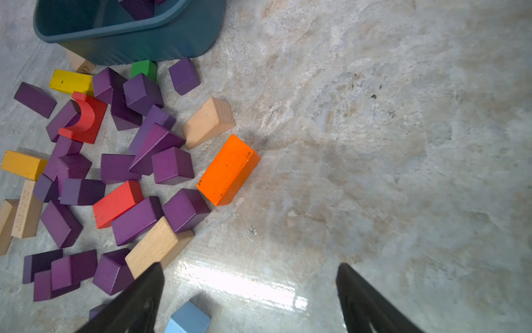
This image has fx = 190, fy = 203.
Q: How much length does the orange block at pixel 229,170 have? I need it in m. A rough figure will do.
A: The span of the orange block at pixel 229,170 along its longest direction is 0.07 m.
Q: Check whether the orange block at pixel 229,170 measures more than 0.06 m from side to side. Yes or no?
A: no
